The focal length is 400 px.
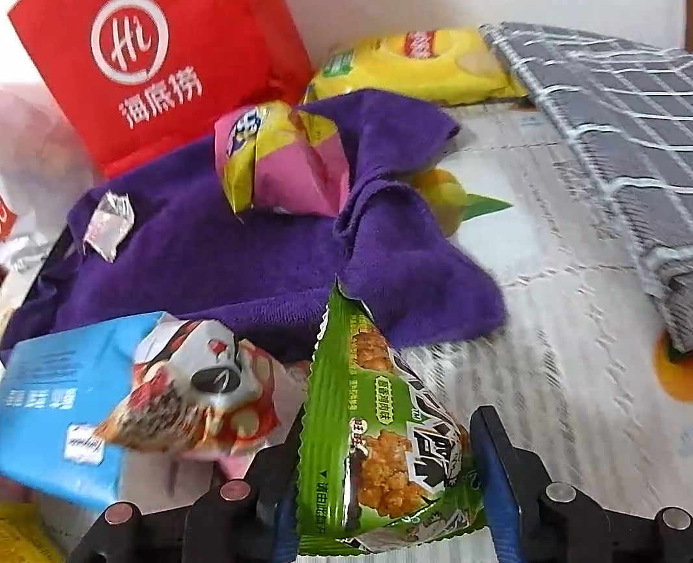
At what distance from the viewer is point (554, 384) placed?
0.457 feet

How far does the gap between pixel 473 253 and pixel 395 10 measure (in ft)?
0.995

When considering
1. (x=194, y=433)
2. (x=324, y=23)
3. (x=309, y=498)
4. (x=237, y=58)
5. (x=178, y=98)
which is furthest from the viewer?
(x=324, y=23)

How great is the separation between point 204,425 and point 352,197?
12.3 cm

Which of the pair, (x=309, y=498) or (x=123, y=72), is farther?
(x=123, y=72)

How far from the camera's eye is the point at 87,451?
4.75 inches

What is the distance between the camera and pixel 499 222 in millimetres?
201

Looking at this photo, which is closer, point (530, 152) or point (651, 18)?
point (530, 152)

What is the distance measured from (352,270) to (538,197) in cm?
12.2

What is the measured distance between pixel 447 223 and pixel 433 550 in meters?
0.160

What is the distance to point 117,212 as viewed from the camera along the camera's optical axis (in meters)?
0.322

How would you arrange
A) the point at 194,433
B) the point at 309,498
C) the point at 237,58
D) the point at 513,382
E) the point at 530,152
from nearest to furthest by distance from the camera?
the point at 309,498
the point at 194,433
the point at 513,382
the point at 530,152
the point at 237,58

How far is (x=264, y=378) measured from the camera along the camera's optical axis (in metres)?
0.137

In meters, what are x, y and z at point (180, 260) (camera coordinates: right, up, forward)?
(-0.119, 0.017, 0.270)

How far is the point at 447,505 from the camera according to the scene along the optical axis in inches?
3.08

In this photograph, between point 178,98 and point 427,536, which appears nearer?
point 427,536

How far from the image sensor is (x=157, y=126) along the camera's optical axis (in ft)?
1.060

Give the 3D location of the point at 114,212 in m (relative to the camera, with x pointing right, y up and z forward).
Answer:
(-0.216, 0.066, 0.322)

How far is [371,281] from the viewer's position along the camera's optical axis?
15.9 cm

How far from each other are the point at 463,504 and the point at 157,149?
379 millimetres

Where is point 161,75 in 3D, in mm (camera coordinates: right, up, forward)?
(-161, 175, 283)

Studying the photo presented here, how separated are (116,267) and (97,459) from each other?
0.223 meters

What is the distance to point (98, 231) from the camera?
31.6cm
